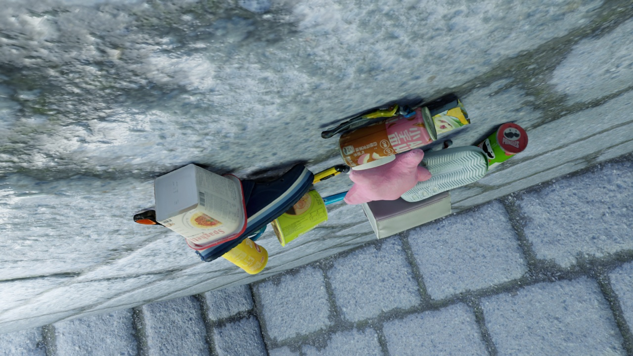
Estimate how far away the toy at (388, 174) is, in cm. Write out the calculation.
Edge pixels: (344, 200), (429, 171)
True span across the line of sight ~ 19.2 cm
Apparent span = sqrt((429 - 344)**2 + (200 - 171)**2) = 90 px
Focal length ~ 450 px
Depth = focal length * true span / apparent span = 450 * 19.2 / 90 = 96.0 cm
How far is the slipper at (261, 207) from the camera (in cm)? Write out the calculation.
Edge pixels: (195, 252), (311, 171)
True span across the line of sight ~ 25.8 cm
Apparent span = sqrt((311 - 195)**2 + (252 - 171)**2) = 141 px
Depth = focal length * true span / apparent span = 450 * 25.8 / 141 = 82.3 cm
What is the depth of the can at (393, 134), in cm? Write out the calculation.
Edge pixels: (341, 154), (434, 123)
True span across the line of sight ~ 15.5 cm
Apparent span = sqrt((434 - 341)**2 + (154 - 123)**2) = 98 px
Depth = focal length * true span / apparent span = 450 * 15.5 / 98 = 71.2 cm
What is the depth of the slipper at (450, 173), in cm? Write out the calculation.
Edge pixels: (401, 195), (488, 165)
True span across the line of sight ~ 20.5 cm
Apparent span = sqrt((488 - 401)**2 + (195 - 165)**2) = 92 px
Depth = focal length * true span / apparent span = 450 * 20.5 / 92 = 100.3 cm
